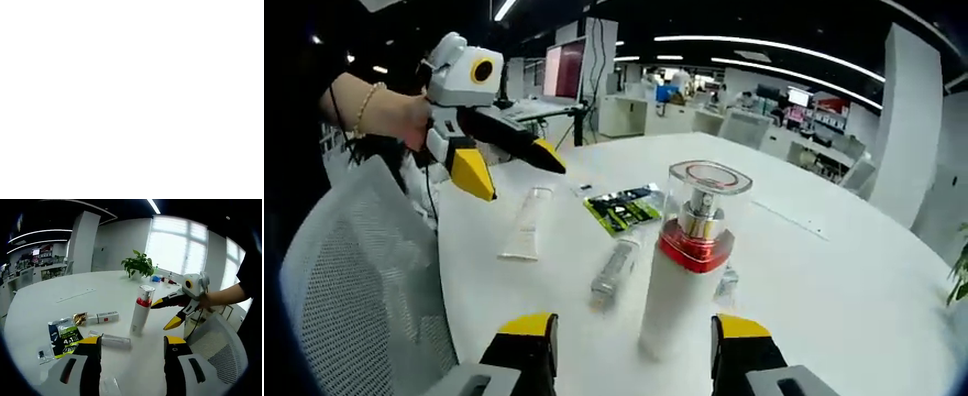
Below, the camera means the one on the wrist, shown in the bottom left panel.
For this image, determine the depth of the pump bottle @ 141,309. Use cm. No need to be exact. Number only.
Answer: 24
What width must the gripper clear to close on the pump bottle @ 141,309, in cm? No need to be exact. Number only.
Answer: 4
